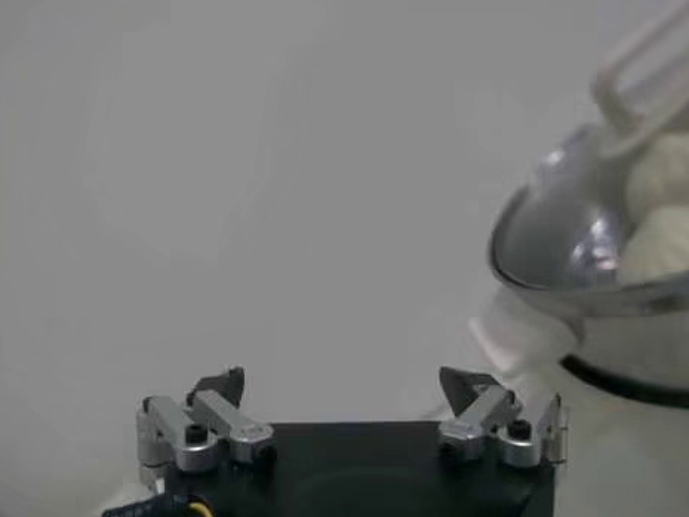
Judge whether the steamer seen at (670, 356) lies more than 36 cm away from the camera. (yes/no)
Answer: No.
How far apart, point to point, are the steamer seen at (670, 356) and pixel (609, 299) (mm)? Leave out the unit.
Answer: 36
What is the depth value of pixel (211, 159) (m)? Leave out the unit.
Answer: 0.568
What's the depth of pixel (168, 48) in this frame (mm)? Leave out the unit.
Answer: 546
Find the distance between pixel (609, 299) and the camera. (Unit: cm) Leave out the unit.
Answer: 21.8
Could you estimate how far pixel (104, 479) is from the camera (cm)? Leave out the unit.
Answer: 64.8
